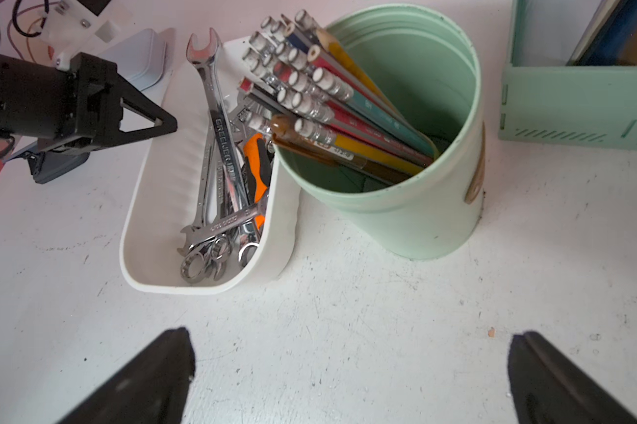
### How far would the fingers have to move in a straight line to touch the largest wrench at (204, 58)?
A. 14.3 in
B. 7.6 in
A.

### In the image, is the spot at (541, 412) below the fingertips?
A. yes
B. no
A.

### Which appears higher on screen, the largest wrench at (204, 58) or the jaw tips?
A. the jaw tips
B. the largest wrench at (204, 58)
B.

